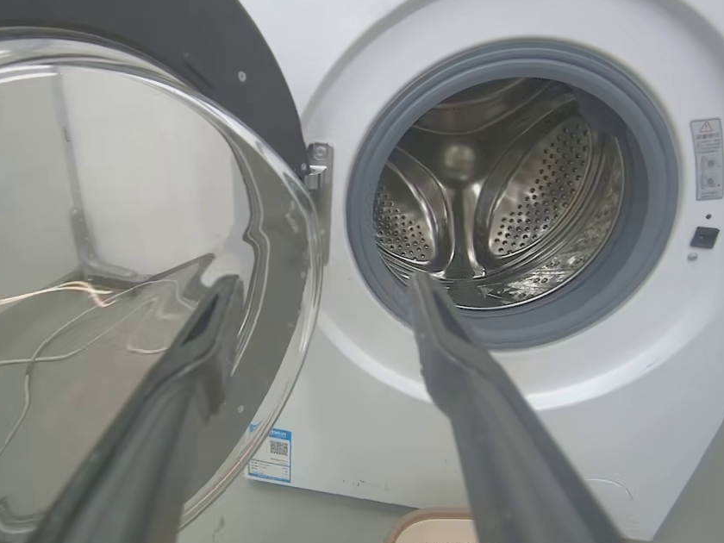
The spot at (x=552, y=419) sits 54.8 centimetres from the camera.
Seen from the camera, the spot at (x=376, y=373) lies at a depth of 55.6 centimetres.
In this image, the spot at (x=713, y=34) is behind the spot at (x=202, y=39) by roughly 9.7 centimetres.
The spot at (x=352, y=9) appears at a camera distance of 38.9 centimetres.
